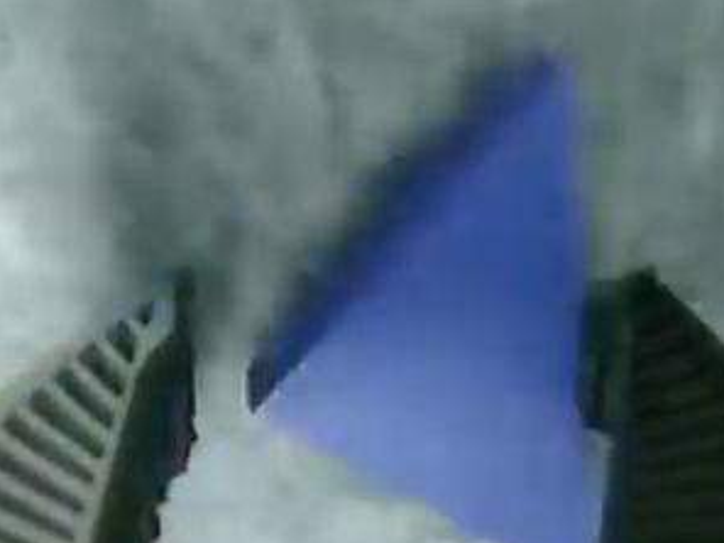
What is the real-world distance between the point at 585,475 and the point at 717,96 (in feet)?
0.14

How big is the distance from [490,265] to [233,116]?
0.03m

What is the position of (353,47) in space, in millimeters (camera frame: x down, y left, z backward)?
(-19, 1, -92)

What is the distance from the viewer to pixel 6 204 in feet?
0.33

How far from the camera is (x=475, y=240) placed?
0.10 m

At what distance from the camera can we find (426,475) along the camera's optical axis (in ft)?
0.38

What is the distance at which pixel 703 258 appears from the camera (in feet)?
0.35

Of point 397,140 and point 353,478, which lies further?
point 353,478

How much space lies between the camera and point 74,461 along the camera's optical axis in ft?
0.31

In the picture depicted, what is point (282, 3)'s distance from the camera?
0.09m

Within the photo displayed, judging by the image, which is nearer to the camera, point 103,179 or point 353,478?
point 103,179

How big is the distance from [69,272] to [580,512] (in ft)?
0.20

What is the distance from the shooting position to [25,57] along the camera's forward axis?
91mm

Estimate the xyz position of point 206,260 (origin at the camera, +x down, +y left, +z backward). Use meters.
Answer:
(-0.001, 0.015, -0.104)

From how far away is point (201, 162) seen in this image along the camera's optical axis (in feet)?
0.32

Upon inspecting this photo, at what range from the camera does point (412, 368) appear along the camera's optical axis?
0.11m

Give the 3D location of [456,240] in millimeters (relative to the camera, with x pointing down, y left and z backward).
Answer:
(-3, -9, -101)

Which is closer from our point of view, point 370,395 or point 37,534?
point 37,534

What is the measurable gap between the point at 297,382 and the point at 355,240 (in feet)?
0.05

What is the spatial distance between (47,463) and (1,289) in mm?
20

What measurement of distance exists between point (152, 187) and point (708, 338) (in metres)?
0.05
